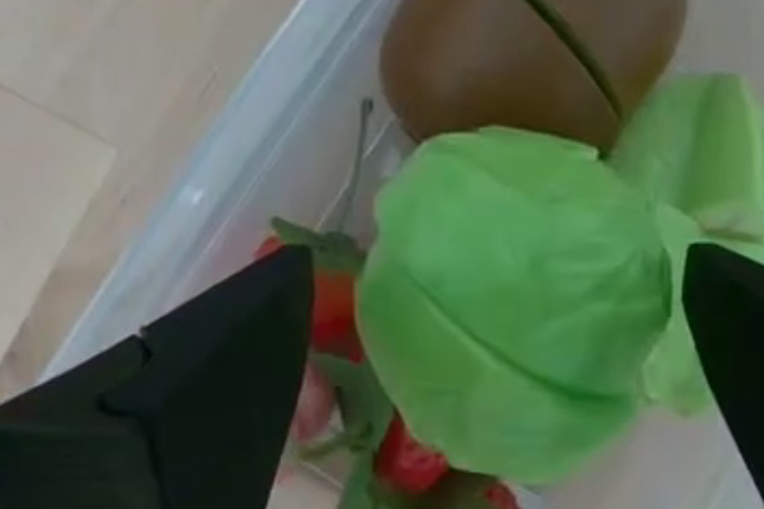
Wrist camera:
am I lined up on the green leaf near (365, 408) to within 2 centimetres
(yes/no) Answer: No
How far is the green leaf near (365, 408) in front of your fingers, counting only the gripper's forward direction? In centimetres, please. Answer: In the gripper's forward direction, the gap from the tips to the green leaf near (365, 408) measures 0.9 centimetres.
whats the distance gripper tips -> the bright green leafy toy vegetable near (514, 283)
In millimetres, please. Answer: Straight-line range from the fingertips to the bright green leafy toy vegetable near (514, 283): 8 millimetres.
